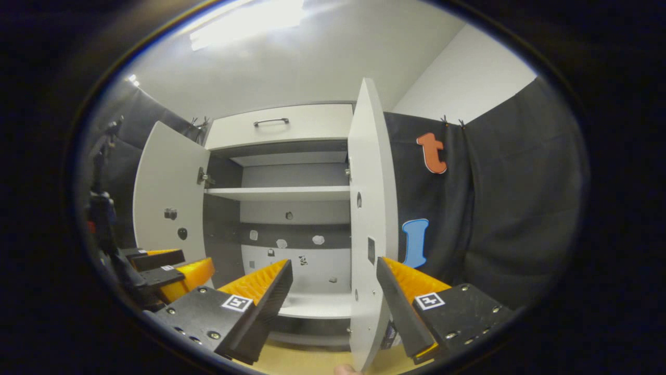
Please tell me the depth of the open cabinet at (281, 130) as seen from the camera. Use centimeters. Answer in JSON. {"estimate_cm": 44.8}
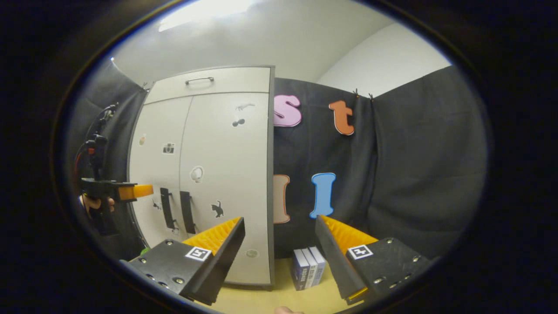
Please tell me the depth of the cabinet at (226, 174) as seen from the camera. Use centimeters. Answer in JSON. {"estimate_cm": 33.9}
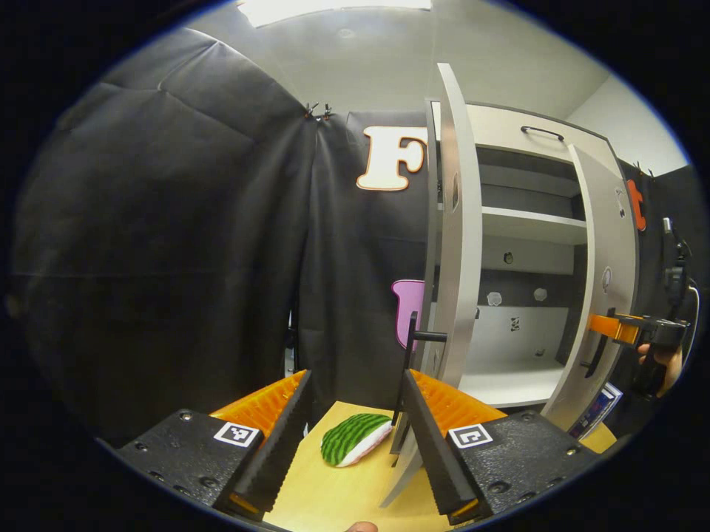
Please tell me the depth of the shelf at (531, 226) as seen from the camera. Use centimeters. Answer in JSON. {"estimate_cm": 41.4}
